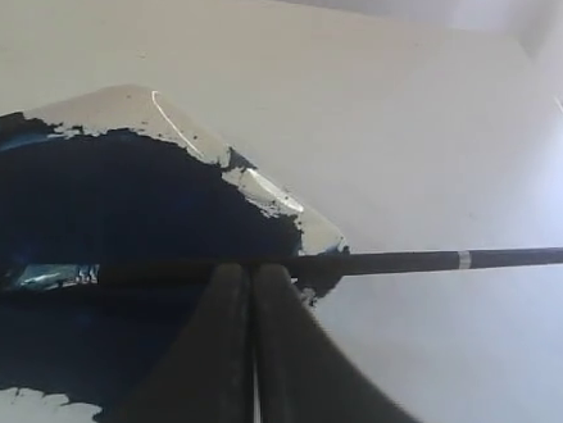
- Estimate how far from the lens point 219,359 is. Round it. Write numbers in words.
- nine centimetres
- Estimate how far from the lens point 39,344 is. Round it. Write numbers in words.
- thirty centimetres
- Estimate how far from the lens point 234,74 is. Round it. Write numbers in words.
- fifty-four centimetres
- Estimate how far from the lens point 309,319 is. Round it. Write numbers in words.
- ten centimetres
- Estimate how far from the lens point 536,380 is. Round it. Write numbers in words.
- thirty-four centimetres
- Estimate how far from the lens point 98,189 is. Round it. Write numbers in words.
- thirty-eight centimetres
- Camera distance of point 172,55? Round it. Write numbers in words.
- fifty-five centimetres
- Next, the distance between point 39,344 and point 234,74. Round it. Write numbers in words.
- thirty-one centimetres
